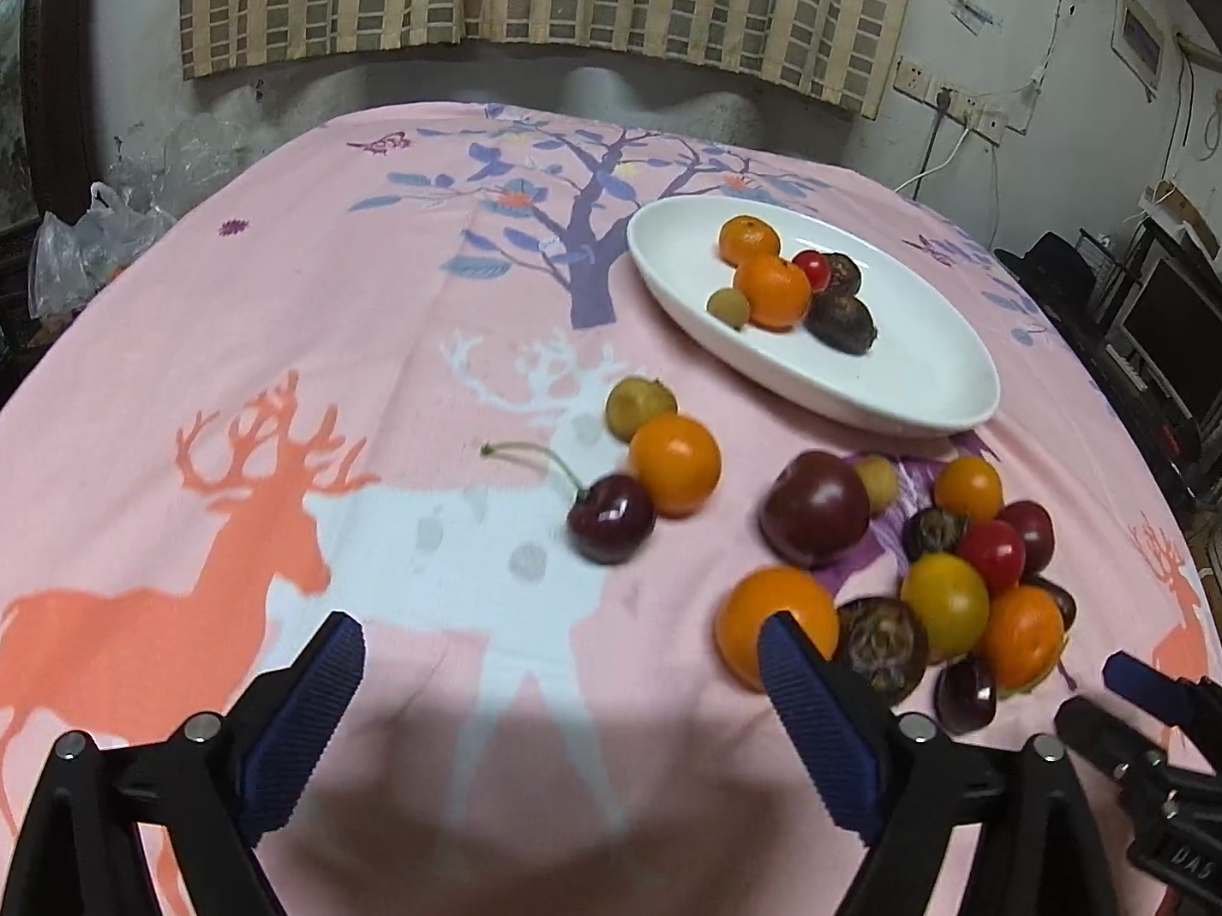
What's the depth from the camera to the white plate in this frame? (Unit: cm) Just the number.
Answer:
27.6
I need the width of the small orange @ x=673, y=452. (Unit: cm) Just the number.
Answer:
3.1
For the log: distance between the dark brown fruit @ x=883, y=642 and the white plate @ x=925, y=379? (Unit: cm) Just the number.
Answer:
22.1
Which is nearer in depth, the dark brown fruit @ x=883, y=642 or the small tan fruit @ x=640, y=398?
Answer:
dark brown fruit
